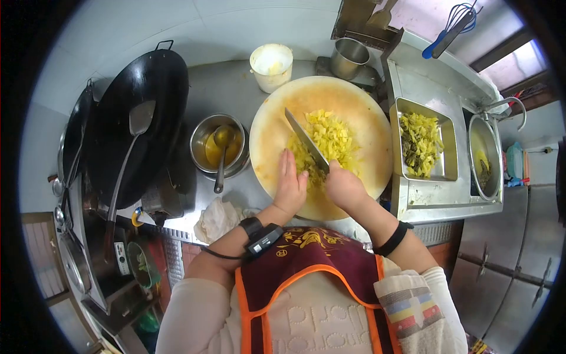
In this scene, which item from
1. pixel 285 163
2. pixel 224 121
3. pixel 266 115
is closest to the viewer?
pixel 285 163

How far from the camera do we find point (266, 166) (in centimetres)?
43.4

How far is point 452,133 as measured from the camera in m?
0.382

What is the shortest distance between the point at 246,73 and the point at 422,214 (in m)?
0.692

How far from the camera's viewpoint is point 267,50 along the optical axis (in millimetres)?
405

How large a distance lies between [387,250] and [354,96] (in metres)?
0.391

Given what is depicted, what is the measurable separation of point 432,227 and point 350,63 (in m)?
1.536

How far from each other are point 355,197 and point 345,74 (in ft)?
1.268

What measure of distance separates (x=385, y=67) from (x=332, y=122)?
27.5 cm

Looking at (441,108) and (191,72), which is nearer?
(441,108)

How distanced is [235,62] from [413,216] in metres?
0.731

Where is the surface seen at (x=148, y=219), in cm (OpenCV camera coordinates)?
(-54.0, 13.6, 48.6)

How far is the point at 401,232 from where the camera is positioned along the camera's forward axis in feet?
0.883

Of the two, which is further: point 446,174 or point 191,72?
point 191,72

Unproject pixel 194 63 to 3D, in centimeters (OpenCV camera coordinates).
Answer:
(-37.0, -43.5, 47.7)

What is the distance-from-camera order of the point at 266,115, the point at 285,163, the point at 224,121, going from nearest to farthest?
the point at 285,163 → the point at 266,115 → the point at 224,121

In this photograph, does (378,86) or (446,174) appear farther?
(378,86)

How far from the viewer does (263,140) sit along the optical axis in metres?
0.435

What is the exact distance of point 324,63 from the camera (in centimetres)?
48.0

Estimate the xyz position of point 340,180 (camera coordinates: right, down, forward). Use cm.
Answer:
(8.5, -0.4, 33.6)

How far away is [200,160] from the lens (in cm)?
45.6

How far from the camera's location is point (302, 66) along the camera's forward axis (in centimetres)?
53.3

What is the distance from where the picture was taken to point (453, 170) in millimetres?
382
